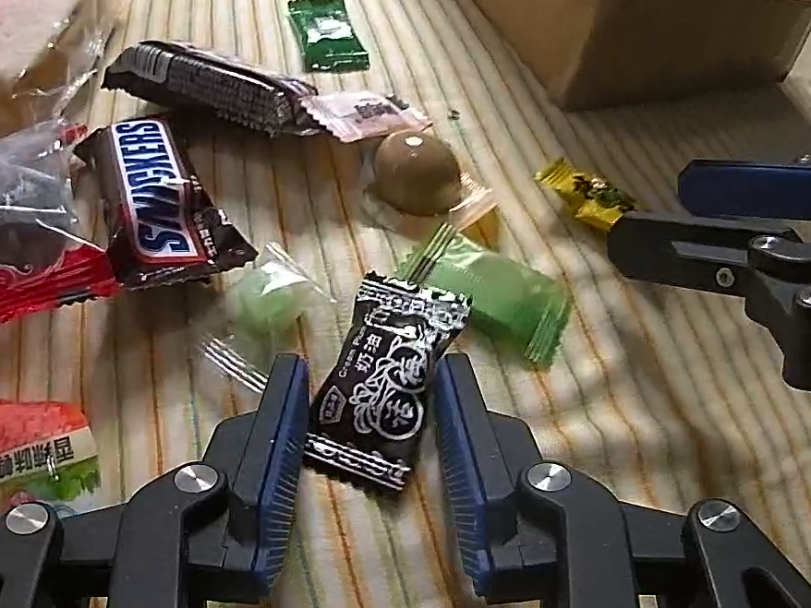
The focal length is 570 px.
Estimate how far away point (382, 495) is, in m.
0.115
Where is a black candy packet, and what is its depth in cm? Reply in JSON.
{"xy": [365, 425], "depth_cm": 11.9}
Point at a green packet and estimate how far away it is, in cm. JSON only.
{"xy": [519, 304], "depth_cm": 14.5}
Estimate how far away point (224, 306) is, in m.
0.136
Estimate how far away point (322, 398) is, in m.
0.124
